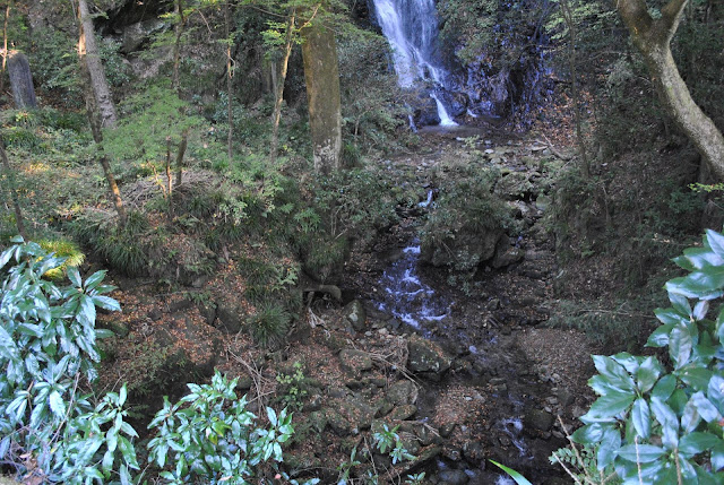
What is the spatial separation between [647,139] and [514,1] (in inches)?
285

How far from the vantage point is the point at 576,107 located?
757 centimetres

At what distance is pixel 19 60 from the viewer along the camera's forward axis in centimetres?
739

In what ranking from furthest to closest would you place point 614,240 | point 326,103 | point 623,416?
1. point 326,103
2. point 614,240
3. point 623,416

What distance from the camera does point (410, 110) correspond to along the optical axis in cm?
1048

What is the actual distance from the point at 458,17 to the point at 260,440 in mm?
10320

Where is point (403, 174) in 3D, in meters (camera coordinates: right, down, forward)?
(0.93, -1.53, 9.86)

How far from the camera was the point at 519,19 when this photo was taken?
35.1 ft

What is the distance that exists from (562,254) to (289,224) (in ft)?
16.9

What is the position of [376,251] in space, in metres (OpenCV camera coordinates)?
(0.31, 0.20, 9.61)

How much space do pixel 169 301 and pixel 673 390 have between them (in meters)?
5.40

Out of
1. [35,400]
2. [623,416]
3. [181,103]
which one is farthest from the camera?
[181,103]

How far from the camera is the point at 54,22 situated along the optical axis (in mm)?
9711

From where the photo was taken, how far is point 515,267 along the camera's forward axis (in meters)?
8.95

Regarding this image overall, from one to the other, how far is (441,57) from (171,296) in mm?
13470

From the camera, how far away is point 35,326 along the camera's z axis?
2.83m

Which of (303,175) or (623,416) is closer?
(623,416)

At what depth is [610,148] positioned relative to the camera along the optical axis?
742cm

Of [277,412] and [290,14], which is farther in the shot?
[290,14]

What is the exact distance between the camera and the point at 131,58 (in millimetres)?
10430

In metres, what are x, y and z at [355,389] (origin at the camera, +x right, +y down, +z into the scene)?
(-0.09, 2.01, 5.96)

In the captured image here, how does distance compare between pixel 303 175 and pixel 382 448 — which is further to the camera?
pixel 303 175

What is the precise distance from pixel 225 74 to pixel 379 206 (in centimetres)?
568
